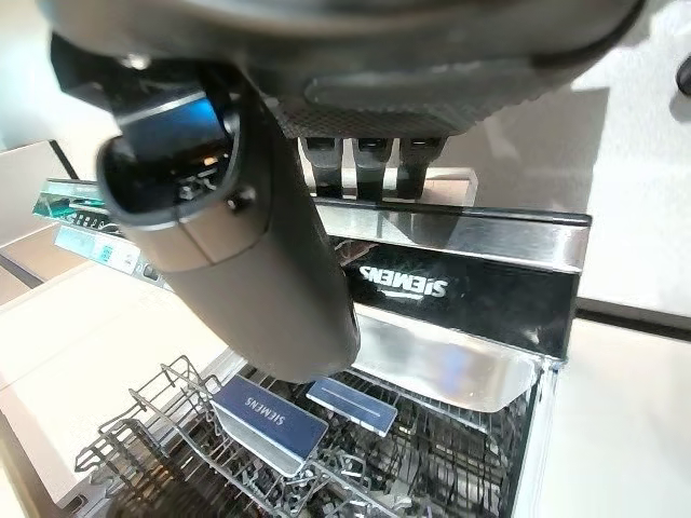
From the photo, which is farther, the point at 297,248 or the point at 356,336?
the point at 356,336

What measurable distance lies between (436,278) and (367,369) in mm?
57

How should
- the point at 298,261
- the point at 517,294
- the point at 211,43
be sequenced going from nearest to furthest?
the point at 211,43 < the point at 298,261 < the point at 517,294

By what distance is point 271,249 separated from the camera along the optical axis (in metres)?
0.062

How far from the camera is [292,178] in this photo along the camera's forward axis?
6.5 cm

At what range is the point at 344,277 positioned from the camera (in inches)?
3.76

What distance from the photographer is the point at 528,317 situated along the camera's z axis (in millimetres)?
106

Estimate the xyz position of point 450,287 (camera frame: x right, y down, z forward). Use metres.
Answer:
(0.037, 0.006, 0.115)

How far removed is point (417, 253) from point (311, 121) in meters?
0.063

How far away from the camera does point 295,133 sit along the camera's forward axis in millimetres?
81

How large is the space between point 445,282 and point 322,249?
0.057m

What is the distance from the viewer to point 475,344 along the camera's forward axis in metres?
0.110

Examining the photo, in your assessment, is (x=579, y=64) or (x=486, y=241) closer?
(x=579, y=64)

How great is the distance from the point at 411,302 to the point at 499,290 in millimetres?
30

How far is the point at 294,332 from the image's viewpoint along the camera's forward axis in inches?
3.06

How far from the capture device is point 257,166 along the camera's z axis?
0.186 ft

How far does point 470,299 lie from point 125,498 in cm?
72.5

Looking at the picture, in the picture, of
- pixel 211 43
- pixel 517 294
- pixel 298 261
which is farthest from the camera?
pixel 517 294

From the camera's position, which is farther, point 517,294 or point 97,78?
point 517,294

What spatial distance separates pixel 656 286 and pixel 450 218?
0.751 meters

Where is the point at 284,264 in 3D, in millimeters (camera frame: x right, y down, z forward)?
(-12, -1, 65)

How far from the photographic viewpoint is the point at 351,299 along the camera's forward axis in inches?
4.06

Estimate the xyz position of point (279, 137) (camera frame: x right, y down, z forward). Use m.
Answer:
(-0.012, -0.025, 0.062)
